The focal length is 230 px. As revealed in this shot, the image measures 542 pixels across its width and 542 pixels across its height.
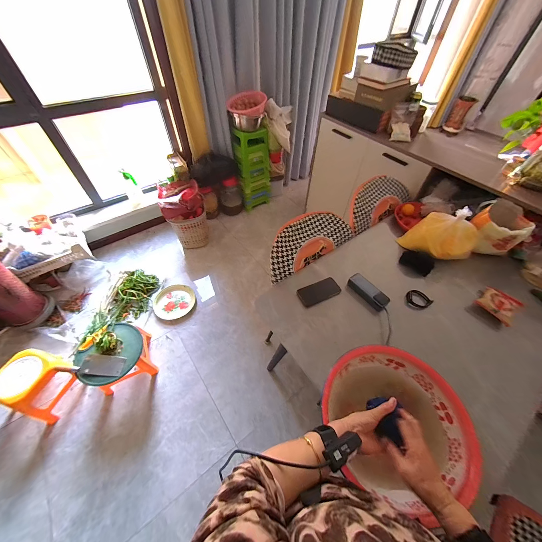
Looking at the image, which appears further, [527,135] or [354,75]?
[354,75]

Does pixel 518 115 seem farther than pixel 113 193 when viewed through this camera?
No

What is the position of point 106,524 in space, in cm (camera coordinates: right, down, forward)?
(-77.0, 119.0, 108.7)

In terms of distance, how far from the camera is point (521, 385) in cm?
75.4

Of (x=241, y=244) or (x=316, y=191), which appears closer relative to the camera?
(x=316, y=191)

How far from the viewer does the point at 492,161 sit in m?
1.16

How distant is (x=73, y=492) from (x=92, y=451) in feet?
0.53

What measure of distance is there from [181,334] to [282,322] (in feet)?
3.43

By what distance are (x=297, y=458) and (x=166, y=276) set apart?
5.946 feet

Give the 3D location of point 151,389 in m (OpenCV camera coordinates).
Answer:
(-0.720, 0.715, 1.403)

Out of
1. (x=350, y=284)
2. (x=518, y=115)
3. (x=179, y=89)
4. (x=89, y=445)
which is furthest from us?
(x=179, y=89)

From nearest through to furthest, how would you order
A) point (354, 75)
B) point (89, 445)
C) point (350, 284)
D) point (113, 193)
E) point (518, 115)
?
point (350, 284) < point (518, 115) < point (89, 445) < point (354, 75) < point (113, 193)

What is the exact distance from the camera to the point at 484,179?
3.948 ft

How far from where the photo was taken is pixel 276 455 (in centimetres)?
40.0

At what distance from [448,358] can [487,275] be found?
0.47m

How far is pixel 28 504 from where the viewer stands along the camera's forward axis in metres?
1.12

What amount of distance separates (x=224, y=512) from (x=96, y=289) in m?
2.01

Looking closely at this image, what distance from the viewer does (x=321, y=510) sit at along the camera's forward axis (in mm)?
272

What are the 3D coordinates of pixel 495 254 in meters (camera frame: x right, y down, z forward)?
(0.996, -0.072, 1.030)

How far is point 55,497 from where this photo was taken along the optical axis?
113.9 cm

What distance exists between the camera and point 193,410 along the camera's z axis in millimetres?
1354

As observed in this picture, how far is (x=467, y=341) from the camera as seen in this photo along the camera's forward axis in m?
0.83

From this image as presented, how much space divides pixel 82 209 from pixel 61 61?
3.167 ft
